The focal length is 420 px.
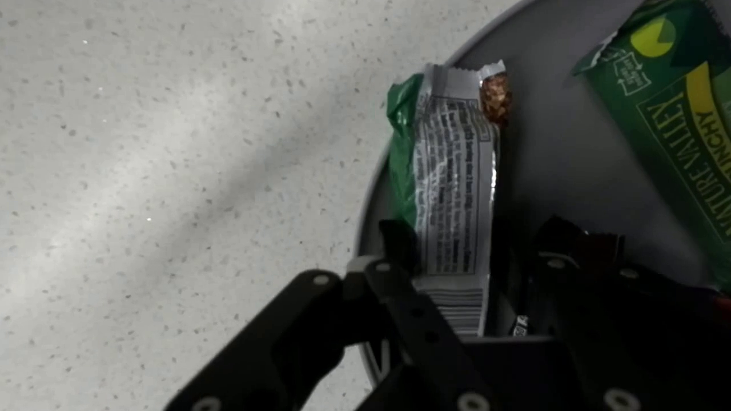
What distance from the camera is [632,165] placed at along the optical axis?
7.01 inches

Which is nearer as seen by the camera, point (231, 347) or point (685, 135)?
point (231, 347)

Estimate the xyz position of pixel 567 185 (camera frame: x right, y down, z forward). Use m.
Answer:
(0.086, -0.009, 0.180)

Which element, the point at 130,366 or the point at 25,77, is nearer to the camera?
the point at 25,77

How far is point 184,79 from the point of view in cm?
17.3

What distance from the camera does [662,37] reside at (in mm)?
147

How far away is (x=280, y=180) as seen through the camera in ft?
0.595

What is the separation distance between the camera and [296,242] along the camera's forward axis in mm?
188

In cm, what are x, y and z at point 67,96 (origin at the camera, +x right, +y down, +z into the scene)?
(-12.5, -4.6, 17.4)

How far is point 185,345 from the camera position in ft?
0.655

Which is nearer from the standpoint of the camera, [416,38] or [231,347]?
[231,347]

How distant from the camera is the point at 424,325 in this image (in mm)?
94

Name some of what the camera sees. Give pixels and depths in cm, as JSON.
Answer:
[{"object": "plate", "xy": [571, 149], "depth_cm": 17.6}, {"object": "snack bar", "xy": [454, 172], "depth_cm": 15.2}]

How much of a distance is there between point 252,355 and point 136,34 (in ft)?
0.477

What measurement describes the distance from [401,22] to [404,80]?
0.88 inches

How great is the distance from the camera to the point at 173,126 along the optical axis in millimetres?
177

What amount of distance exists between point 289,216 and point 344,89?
0.060 metres
